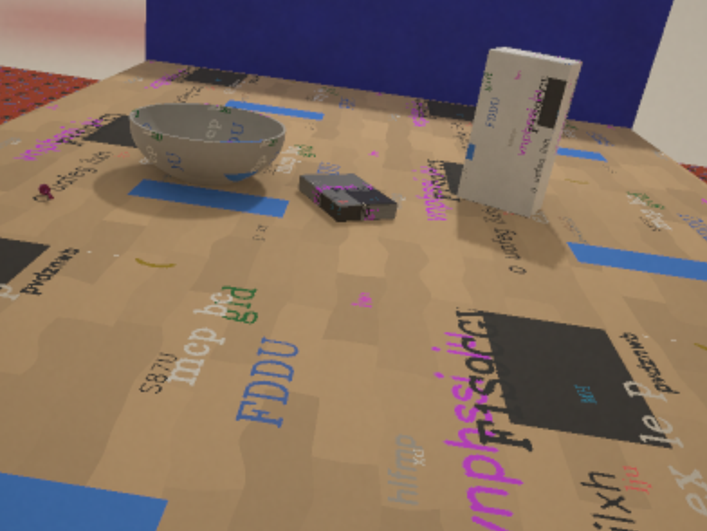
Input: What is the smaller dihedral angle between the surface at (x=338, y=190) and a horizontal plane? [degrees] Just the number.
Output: 1
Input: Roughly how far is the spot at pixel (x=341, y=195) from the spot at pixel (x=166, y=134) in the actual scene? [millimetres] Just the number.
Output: 129
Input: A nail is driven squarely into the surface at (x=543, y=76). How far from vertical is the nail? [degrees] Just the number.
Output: 90
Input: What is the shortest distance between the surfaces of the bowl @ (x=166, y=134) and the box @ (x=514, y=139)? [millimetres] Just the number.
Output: 146
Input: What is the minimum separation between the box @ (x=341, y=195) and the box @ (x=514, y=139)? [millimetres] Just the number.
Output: 82
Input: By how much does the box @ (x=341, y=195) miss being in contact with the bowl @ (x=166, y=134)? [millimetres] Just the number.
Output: 22
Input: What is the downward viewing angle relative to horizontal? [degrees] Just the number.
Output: 24
